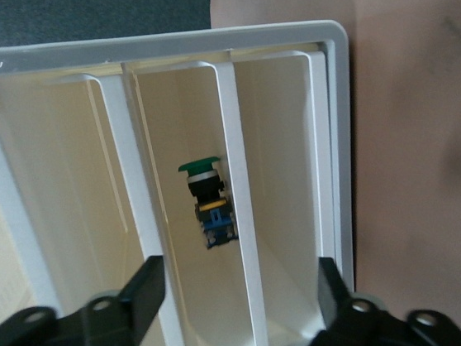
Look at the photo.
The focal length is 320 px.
Operator: how far to the green-capped button near <209, 197> from the fingertips
Measure in centimeters. Format: JSON
Robot: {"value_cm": 12.8}
